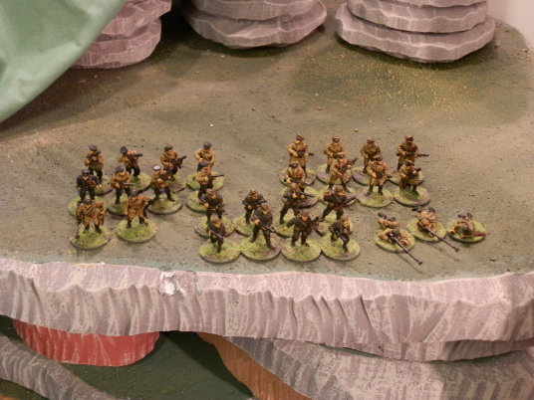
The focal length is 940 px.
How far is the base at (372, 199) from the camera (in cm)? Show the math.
Edges: (356, 197), (393, 197)
Actual size ≈ 2.5 cm
Size in the image = 393 − 356 = 37 px
Distance = focal length × actual size ÷ size in the image = 940 × 2.5 ÷ 37 = 63.5 cm
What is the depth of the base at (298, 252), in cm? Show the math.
Edges: (281, 250), (321, 251)
Actual size ≈ 2.5 cm
Size in the image = √((321 − 281)² + (251 − 250)²) = 40 px
Distance = focal length × actual size ÷ size in the image = 940 × 2.5 ÷ 40 = 58.8 cm
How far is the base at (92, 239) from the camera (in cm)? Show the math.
Edges: (70, 238), (109, 240)
Actual size ≈ 2.4 cm
Size in the image = √((109 − 70)² + (240 − 238)²) = 39 px
Distance = focal length × actual size ÷ size in the image = 940 × 2.4 ÷ 39 = 57.8 cm
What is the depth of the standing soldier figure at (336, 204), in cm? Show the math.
Edges: (338, 185), (338, 219)
Actual size ≈ 2.2 cm
Size in the image = 219 − 185 = 34 px
Distance = focal length × actual size ÷ size in the image = 940 × 2.2 ÷ 34 = 60.8 cm
